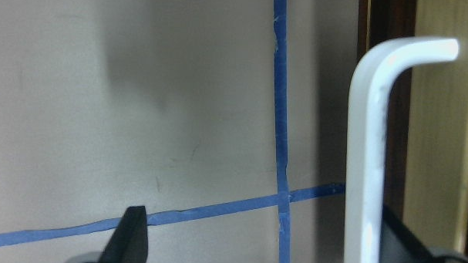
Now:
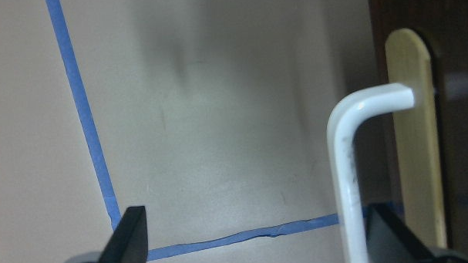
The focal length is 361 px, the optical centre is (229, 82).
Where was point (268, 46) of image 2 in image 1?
[159, 11]
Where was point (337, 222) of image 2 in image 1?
[213, 214]
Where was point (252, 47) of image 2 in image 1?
[140, 9]
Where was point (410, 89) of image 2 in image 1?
moved
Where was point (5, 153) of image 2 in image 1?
out of view
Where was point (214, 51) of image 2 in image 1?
[94, 6]
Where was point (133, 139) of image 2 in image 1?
out of view
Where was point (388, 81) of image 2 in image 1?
moved
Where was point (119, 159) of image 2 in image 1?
out of view
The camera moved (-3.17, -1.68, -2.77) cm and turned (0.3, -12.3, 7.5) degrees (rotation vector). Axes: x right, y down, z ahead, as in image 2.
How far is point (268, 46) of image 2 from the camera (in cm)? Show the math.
Match in image 1: (159, 11)
Lens distortion: small
Without the rotation = (159, 11) rotated by (-0.3, 12.3, -7.5) degrees = (229, 19)
Shift in x = 229 − 268 = -39 px
Pixels from centre = 229 − 229 = 0 px
Depth = (focal length × move right − pixels from centre × move ahead) / shift = (361 × (-3.17) − 0 × (-2.77)) / (-39) = (-1144.37 − 0) / (-39) = -1144.37 / (-39) = 29.3 cm
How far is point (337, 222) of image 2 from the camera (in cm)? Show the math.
Match in image 1: (213, 214)
Lens distortion: small
Without the rotation = (213, 214) rotated by (-0.3, 12.3, -7.5) degrees = (309, 215)
Shift in x = 309 − 337 = -28 px
Pixels from centre = 309 − 229 = 80 px
Depth = (focal length × move right − pixels from centre × move ahead) / shift = (361 × (-3.17) − 80 × (-2.77)) / (-28) = (-1144.37 − (-221.6)) / (-28) = -922.77 / (-28) = 33.0 cm
